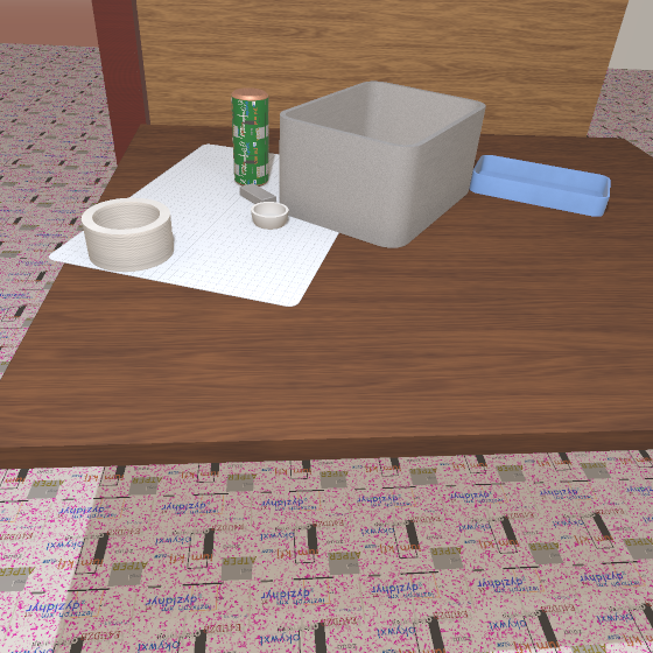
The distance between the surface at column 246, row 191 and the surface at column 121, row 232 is 24.6 cm.
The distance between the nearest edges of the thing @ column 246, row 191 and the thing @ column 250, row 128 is 1.3 cm.
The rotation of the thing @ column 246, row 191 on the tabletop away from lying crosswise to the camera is 50 degrees.
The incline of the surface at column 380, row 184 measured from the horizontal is 90 degrees.
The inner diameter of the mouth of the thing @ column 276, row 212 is 4.3 cm.
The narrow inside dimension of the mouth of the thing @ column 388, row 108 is 18.7 cm.
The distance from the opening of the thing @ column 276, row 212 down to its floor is 1.5 cm.
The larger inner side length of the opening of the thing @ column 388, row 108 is 25.7 cm.
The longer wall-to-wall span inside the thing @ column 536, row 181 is 19.9 cm.
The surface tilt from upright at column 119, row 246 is 0 degrees.
